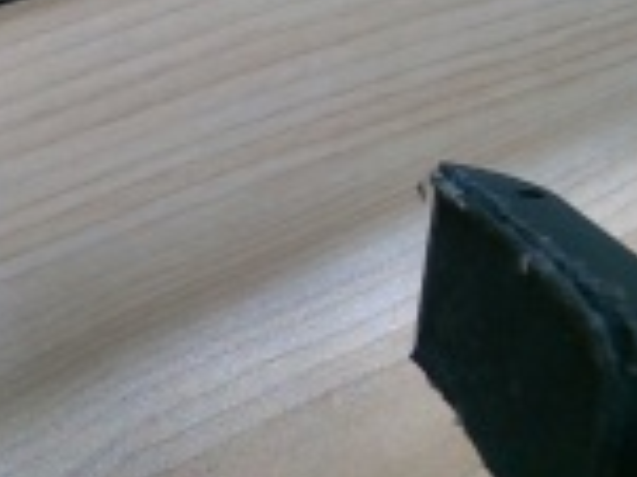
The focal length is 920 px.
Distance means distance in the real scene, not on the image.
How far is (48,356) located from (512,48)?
121 mm

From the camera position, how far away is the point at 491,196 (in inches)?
3.89

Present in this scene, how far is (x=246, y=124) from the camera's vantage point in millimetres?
181

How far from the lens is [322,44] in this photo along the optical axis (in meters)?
0.196

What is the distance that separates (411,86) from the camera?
19.6 centimetres

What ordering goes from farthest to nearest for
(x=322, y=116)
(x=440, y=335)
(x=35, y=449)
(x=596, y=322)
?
1. (x=322, y=116)
2. (x=35, y=449)
3. (x=440, y=335)
4. (x=596, y=322)

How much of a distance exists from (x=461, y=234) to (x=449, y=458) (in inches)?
2.70

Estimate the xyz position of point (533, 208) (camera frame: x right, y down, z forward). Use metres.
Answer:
(0.020, -0.003, 0.097)

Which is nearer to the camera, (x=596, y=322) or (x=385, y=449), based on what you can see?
(x=596, y=322)

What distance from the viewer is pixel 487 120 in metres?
0.197

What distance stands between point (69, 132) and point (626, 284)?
4.49 inches

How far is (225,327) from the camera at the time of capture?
158mm

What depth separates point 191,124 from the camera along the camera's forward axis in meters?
0.177

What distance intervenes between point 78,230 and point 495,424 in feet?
0.292

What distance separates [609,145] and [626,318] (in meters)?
0.128

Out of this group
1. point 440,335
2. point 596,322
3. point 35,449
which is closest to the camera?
point 596,322

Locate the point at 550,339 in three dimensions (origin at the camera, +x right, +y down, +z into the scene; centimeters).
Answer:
(1.9, 0.9, 8.6)

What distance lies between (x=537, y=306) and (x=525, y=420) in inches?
0.43

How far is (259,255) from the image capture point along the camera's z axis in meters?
0.167

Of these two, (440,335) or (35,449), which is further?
(35,449)

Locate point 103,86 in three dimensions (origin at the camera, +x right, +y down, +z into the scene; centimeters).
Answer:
(-4.2, -3.0, 17.7)

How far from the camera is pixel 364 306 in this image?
16.8 centimetres

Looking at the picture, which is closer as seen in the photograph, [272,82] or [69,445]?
[69,445]
